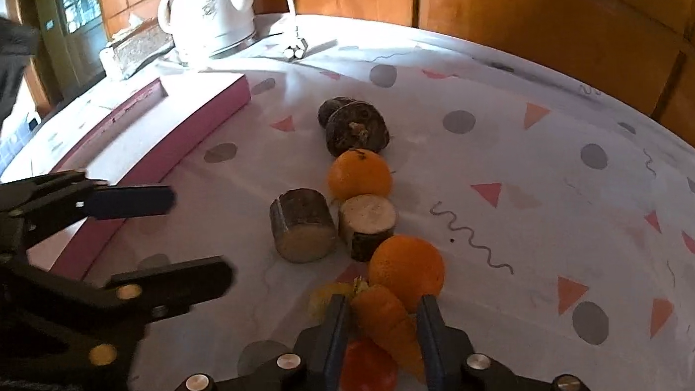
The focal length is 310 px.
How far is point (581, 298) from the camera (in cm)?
16.1
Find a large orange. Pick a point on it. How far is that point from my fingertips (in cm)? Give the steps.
Where the fingertips would meet: pixel (384, 305), depth ≈ 12.9 cm
Large orange: pixel (407, 264), depth ≈ 14.2 cm
Forward = object depth - fingertip depth = 14.2 - 12.9 = 1.3 cm
Right of the fingertips ≈ 1.0 cm
Down from the fingertips ≈ -1.7 cm
Straight-line distance = √(forward² + right² + down²) = √(1.3² + 1.0² + (-1.7)²) = 2.4 cm
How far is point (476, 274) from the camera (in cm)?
17.3
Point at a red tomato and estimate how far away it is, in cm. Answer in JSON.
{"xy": [368, 378], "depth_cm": 11.6}
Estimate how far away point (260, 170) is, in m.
0.219
